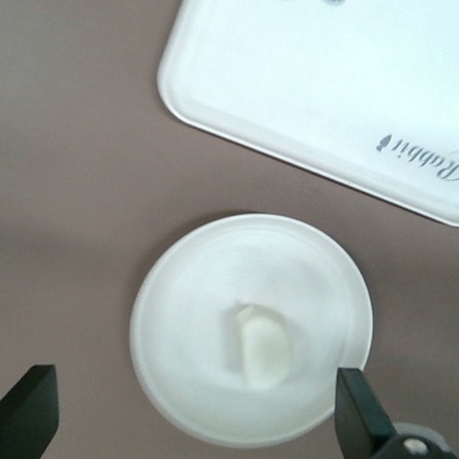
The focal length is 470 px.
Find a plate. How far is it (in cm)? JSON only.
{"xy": [250, 311], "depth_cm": 39.4}
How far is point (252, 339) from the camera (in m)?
0.391
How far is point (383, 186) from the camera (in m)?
0.397
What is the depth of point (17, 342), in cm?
38.6
